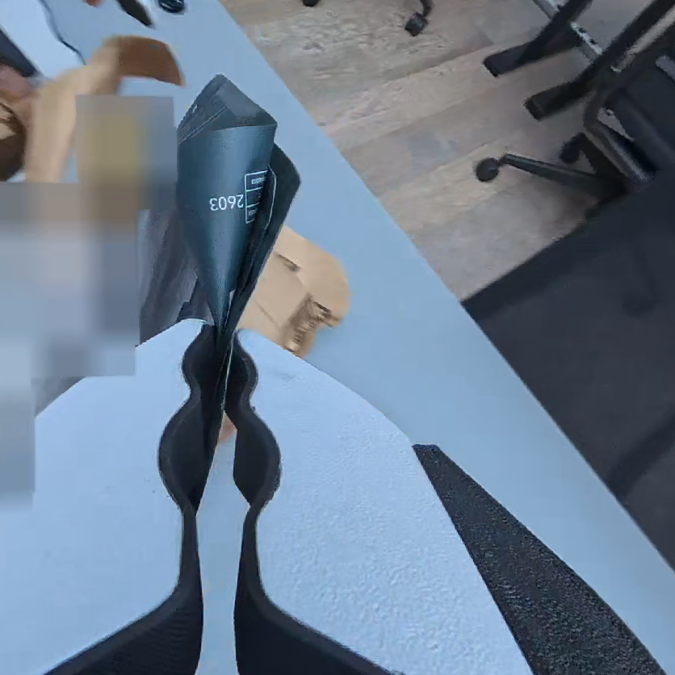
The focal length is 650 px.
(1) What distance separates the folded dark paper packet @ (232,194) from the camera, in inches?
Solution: That's 5.1 in.
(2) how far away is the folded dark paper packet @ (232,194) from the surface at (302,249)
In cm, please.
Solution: Around 51.5 cm, point to point.
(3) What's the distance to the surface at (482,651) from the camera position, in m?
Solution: Roughly 0.068 m from the viewpoint.
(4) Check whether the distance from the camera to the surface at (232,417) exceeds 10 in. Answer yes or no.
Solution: No.
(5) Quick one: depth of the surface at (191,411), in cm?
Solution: I'd say 9.6 cm.
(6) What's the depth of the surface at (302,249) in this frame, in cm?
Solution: Roughly 64.2 cm.
